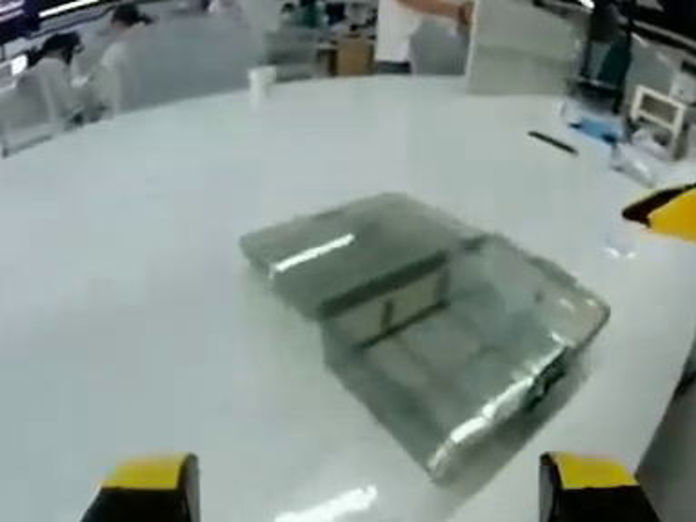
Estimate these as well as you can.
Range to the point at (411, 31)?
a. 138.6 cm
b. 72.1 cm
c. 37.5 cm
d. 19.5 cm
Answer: a
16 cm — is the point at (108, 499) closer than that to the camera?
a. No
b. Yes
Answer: b
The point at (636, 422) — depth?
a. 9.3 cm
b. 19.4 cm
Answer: b
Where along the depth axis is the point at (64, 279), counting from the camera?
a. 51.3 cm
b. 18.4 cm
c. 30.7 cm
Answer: c
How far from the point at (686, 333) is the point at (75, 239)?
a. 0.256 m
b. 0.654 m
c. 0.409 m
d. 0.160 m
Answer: b
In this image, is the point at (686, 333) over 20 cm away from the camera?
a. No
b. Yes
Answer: b
